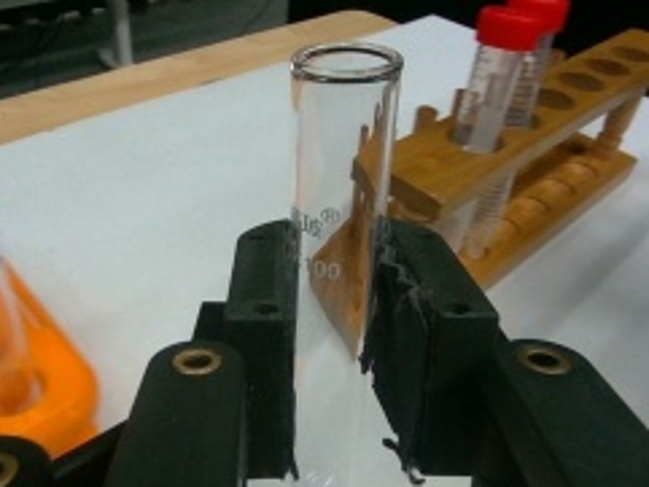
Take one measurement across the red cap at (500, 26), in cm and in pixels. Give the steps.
Physical span ≈ 2.1 cm
Edge pixels: (477, 22), (540, 34)
Span in pixels = √((540 - 477)² + (34 - 22)²) = 64 px
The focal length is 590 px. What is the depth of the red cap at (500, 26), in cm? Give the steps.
Depth = focal length × physical span / span in pixels = 590 × 2.1 / 64 = 19.4 cm
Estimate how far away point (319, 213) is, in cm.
7.7
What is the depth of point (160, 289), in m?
0.272
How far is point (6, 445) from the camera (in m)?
0.064
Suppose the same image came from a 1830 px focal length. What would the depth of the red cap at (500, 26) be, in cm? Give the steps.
Depth = focal length × physical span / span in pixels = 1830 × 2.1 / 64 = 60.0 cm
